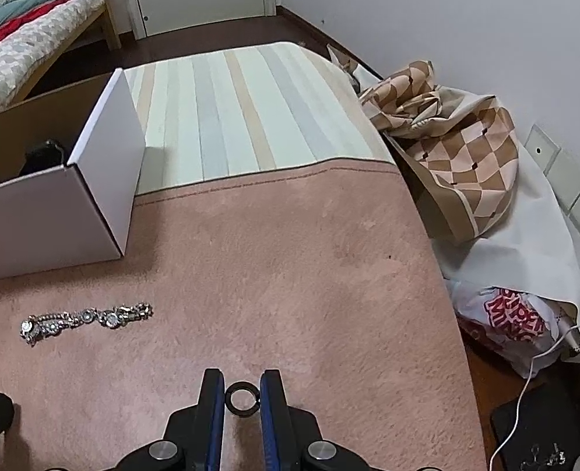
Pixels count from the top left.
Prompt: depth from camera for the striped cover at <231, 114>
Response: 297 millimetres.

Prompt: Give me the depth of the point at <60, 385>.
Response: 140 millimetres.

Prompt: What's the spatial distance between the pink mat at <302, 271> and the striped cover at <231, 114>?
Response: 175 millimetres.

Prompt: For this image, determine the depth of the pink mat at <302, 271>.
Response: 188 millimetres.

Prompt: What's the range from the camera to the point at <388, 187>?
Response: 236 millimetres.

